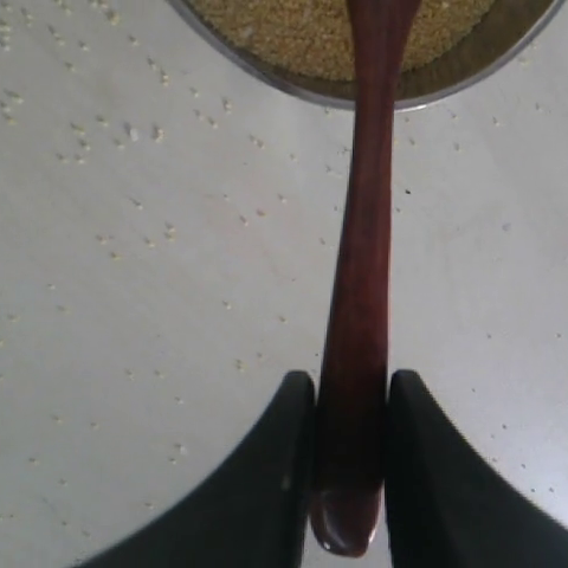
Tell me the horizontal and vertical moves to align the end effector with the wooden spoon at pixel (362, 237).
Options: 0.2 cm right and 3.7 cm down | 0.2 cm right and 3.7 cm up
0.2 cm right and 3.7 cm up

Tell me the horizontal and vertical moves to align the end effector with the millet at pixel (298, 28).
Options: 1.4 cm left and 7.5 cm down | 1.4 cm left and 7.5 cm up
1.4 cm left and 7.5 cm up

Going 5 cm along the direction the fingers point: short of the millet at pixel (298, 28) still?
Options: Yes | No
Yes

